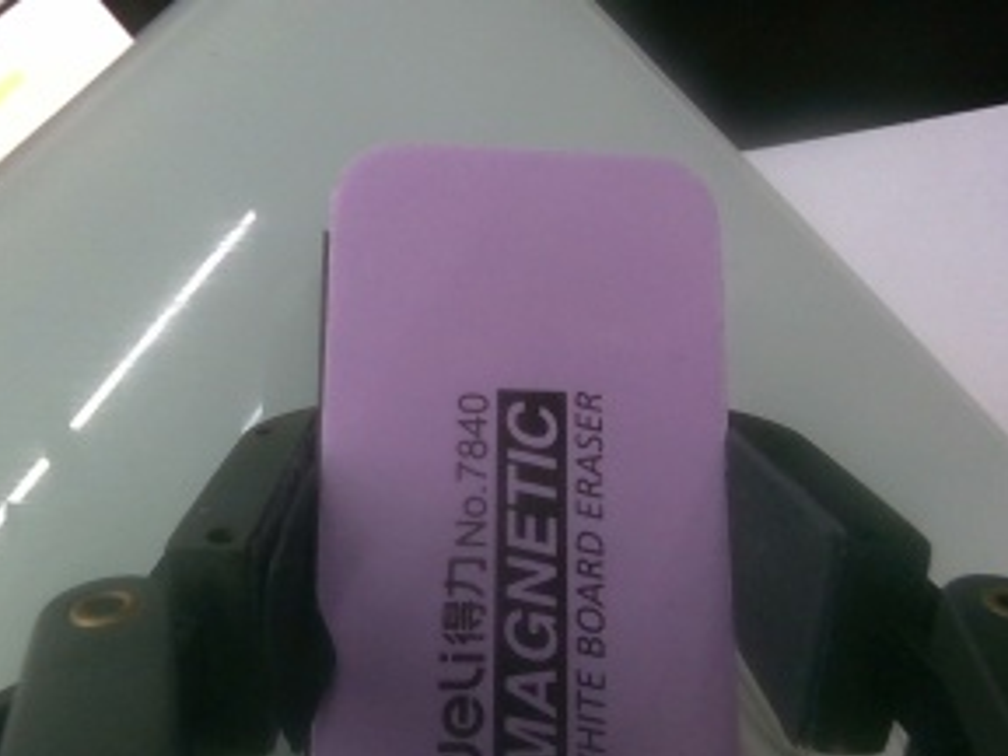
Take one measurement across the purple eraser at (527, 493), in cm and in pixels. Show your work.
Real size ≈ 4.3 cm
Edge pixels: (323, 493), (722, 493)
Size in pixels = 722 − 323 = 399 px
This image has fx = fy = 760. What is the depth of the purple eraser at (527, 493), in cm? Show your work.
Depth = focal length × real size ÷ size in pixels = 760 × 4.3 ÷ 399 = 8.2 cm
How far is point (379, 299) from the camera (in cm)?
8.0
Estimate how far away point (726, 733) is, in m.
0.08
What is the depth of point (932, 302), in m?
0.35
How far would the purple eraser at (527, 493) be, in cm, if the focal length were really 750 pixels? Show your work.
Depth = focal length × real size ÷ size in pixels = 750 × 4.3 ÷ 399 = 8.1 cm
